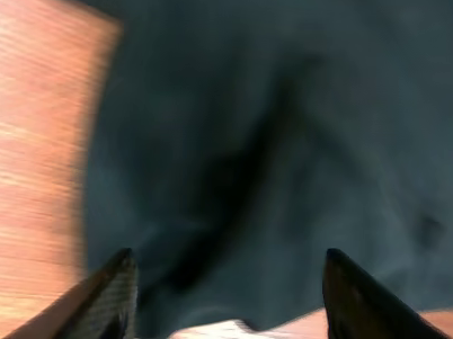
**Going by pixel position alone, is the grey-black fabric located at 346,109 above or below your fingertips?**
Above.

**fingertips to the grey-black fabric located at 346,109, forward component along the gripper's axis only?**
8.8 centimetres.

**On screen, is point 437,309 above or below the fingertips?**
Below.

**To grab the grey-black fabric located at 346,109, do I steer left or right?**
Right.

